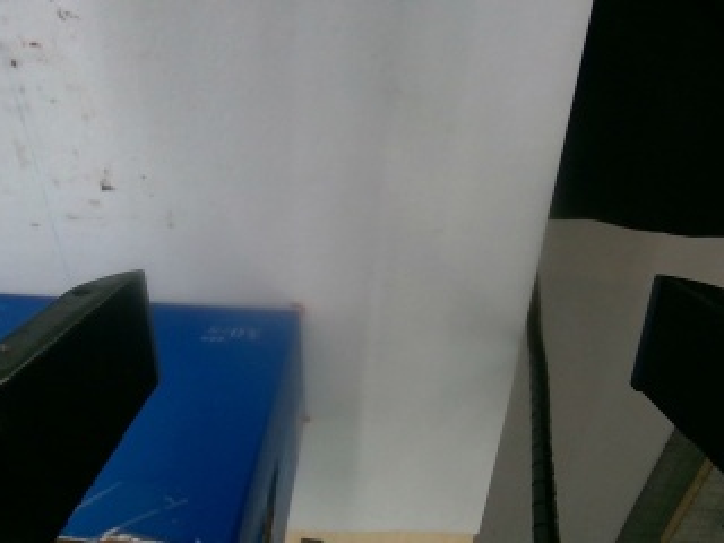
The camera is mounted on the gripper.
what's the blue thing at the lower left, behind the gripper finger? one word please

box

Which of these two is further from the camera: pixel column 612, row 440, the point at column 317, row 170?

Comparing pixel column 612, row 440 with the point at column 317, row 170, the object at greater depth is pixel column 612, row 440.

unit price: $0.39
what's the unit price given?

$0.39

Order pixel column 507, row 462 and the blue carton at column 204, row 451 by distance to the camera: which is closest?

Between pixel column 507, row 462 and the blue carton at column 204, row 451, the one that comes first in depth is the blue carton at column 204, row 451.

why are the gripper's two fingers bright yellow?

they're black, not yellow

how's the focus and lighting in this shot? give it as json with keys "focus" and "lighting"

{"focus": "a bit soft", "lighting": "dim"}

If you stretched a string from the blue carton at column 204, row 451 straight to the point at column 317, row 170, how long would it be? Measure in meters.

Taking depth into account, the blue carton at column 204, row 451 and the point at column 317, row 170 are 0.155 m apart.

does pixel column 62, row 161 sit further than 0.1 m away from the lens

Yes.

